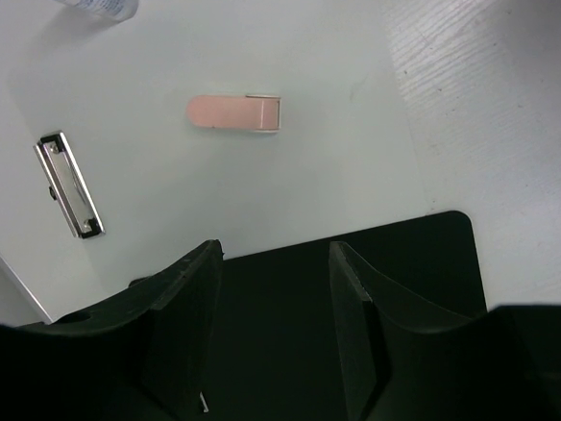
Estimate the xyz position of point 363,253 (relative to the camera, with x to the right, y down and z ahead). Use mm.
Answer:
(68, 35, 307)

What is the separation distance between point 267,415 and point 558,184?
12.92 inches

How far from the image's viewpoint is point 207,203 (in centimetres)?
32.0

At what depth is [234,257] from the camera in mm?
330

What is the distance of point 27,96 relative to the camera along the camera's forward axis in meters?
0.32

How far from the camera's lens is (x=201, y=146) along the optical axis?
0.31 m

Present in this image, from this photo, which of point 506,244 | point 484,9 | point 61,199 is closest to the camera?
point 484,9

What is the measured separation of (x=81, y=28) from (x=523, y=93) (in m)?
0.34

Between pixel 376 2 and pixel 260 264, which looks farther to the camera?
pixel 260 264

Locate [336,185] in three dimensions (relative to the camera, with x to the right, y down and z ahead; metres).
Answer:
(0.045, -0.019, 0.297)

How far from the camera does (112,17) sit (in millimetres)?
279

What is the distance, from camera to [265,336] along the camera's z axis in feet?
1.14

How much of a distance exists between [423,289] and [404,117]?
140 mm

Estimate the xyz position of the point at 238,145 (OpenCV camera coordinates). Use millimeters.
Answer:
(-33, -52, 302)

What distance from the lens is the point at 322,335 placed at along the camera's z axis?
1.100 ft

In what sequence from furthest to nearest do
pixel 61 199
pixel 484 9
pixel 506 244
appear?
pixel 61 199, pixel 506 244, pixel 484 9

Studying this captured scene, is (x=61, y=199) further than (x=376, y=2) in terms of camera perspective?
Yes

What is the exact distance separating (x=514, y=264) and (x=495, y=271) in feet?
0.05

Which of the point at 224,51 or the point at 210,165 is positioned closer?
the point at 224,51

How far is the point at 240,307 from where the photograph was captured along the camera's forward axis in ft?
1.12

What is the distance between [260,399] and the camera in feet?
1.21

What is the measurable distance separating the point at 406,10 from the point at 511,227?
0.18m

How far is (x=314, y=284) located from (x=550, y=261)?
0.610 feet
